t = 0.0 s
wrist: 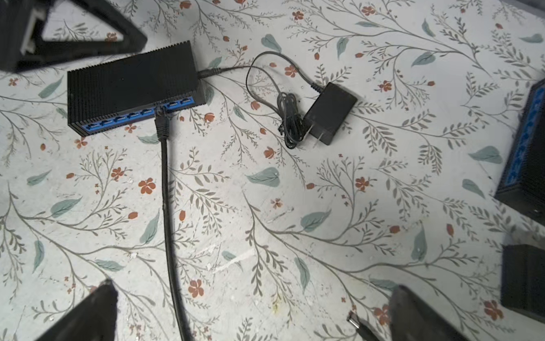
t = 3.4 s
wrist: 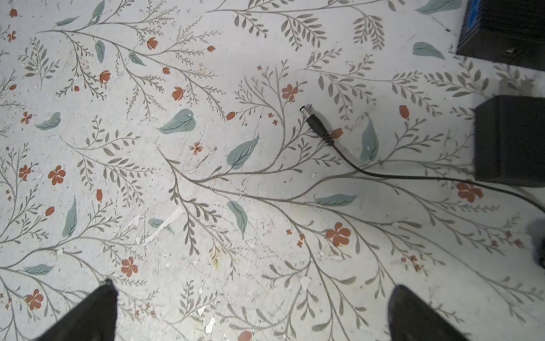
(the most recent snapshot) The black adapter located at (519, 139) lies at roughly 174 mm from the camera.
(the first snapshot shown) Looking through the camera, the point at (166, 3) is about 343 mm away.
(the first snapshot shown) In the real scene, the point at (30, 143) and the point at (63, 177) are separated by 60 mm, point to point.
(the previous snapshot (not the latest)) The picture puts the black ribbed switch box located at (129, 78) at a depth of 280 mm.
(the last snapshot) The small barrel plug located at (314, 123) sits 207 mm from the camera.
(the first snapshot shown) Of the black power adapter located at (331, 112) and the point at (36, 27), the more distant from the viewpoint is the black power adapter located at (331, 112).
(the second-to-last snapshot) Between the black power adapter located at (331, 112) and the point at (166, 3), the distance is 262 mm.
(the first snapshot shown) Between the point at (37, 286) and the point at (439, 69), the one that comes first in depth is the point at (37, 286).
